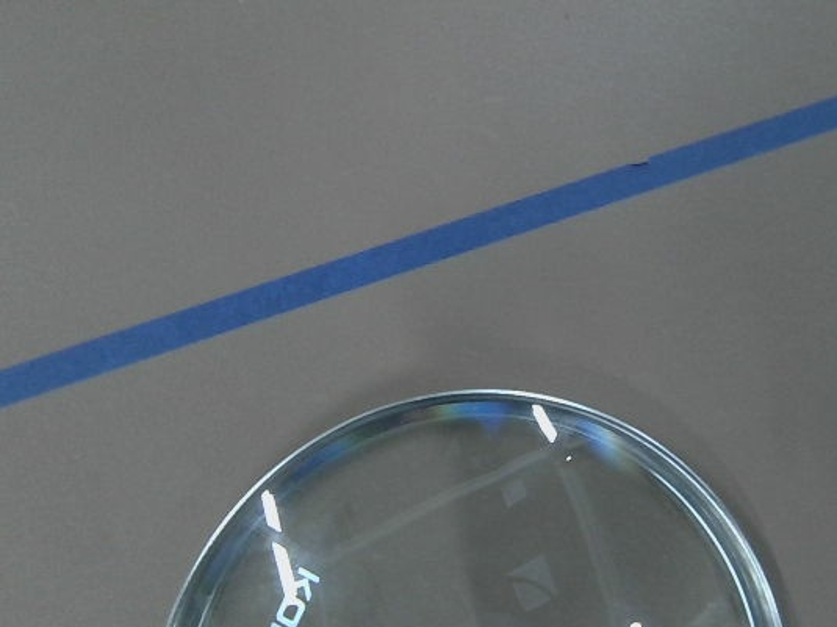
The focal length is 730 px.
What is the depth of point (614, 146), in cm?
22.4
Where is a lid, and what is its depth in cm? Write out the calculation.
Position in the image: (477, 549)
Edge pixels: (204, 551), (750, 551)
Size in the image = 750 - 204 = 546 px
Real size: about 15.5 cm
Depth = focal length * real size / size in the image = 730 * 15.5 / 546 = 20.7 cm
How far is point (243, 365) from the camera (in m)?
0.206
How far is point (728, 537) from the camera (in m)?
0.213
